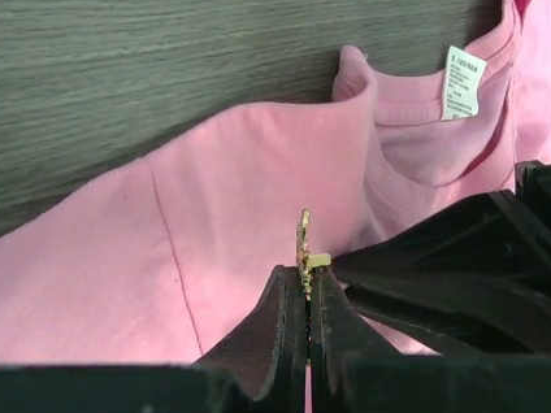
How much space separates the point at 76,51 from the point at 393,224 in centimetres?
16.1

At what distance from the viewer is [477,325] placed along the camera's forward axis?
183mm

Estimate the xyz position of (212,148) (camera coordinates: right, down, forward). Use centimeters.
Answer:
(-2.2, -2.1, 18.8)

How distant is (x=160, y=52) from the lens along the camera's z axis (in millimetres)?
176

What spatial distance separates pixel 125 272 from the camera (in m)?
0.177

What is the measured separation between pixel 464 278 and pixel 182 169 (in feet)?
0.357

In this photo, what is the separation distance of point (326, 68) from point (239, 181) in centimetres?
6.7

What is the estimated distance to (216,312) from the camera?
200 mm

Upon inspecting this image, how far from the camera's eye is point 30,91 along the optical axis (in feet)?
0.505

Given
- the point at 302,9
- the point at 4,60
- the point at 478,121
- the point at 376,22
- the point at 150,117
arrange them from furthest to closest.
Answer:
1. the point at 478,121
2. the point at 376,22
3. the point at 302,9
4. the point at 150,117
5. the point at 4,60

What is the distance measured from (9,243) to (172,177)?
2.12 inches

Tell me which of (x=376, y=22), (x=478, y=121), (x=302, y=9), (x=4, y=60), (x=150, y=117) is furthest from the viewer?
(x=478, y=121)

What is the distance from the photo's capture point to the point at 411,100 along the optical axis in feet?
0.840

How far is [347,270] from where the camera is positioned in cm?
22.3

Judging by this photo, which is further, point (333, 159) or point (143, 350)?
point (333, 159)

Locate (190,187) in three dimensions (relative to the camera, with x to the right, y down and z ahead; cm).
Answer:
(-3.0, -0.7, 18.5)

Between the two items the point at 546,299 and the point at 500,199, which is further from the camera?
the point at 500,199

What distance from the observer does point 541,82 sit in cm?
33.2

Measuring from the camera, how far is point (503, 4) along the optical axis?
28.8cm

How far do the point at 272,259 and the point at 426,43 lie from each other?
142 mm

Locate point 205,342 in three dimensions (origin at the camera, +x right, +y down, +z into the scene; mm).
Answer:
(-27, 53, 200)

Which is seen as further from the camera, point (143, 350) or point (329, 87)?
point (329, 87)

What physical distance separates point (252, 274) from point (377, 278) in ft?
0.170
